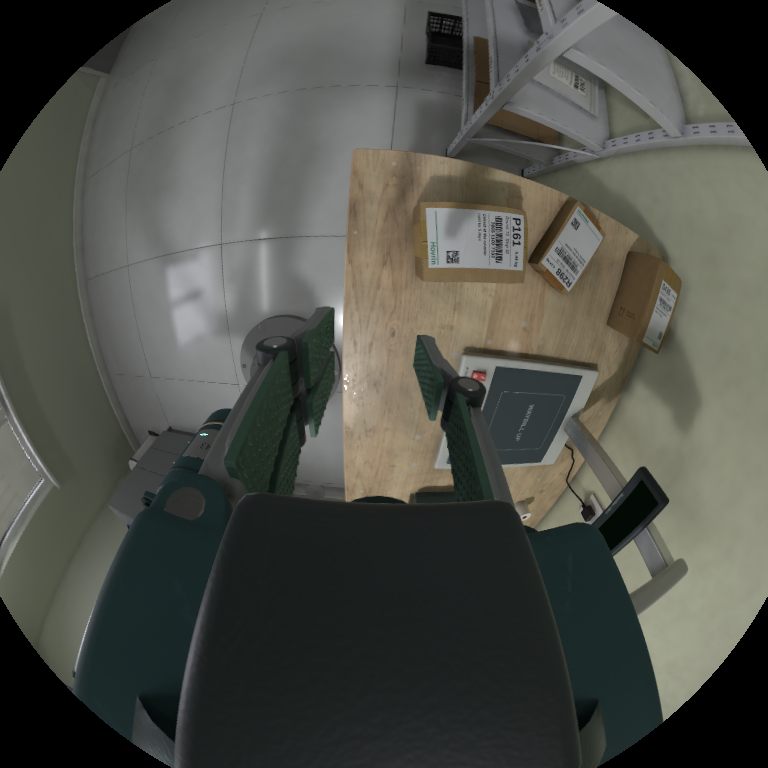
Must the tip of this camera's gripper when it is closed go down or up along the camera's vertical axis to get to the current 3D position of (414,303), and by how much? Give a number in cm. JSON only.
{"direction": "up", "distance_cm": 11.3}

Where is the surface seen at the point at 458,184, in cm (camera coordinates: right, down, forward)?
(11.2, -30.0, 30.7)

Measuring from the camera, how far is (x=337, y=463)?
1711mm

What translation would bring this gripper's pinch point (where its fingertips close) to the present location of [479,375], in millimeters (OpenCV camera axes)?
(172, 0, 262)

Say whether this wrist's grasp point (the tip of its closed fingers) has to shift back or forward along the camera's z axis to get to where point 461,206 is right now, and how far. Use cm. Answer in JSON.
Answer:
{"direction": "forward", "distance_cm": 8.4}

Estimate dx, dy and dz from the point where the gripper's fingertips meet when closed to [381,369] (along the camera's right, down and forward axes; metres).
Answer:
(0.002, -0.011, 0.290)

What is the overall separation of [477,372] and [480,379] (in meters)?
0.01

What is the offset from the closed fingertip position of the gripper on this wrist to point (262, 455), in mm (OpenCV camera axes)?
(-31, 37, -101)

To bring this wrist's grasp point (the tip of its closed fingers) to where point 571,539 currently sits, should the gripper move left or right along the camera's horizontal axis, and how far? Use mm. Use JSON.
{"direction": "right", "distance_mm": 45}

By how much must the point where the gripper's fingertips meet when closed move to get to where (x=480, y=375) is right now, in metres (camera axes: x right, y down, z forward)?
(0.173, 0.000, 0.262)

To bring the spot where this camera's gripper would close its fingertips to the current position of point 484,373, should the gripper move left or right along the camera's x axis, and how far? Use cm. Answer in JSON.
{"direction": "right", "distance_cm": 18.0}

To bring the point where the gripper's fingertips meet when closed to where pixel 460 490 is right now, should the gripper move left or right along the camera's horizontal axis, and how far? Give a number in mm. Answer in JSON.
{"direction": "right", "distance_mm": 37}

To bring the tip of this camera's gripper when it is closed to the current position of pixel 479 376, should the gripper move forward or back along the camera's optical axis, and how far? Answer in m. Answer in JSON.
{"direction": "forward", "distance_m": 0.263}

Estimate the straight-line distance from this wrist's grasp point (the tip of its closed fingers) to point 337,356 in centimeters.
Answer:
113.4

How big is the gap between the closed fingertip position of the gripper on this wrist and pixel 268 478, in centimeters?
11.1

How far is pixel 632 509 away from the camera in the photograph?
257 mm

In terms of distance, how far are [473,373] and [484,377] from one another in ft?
0.07

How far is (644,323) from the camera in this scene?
308 millimetres

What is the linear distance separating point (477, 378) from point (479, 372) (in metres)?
0.01

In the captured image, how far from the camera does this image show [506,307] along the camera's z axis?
405mm
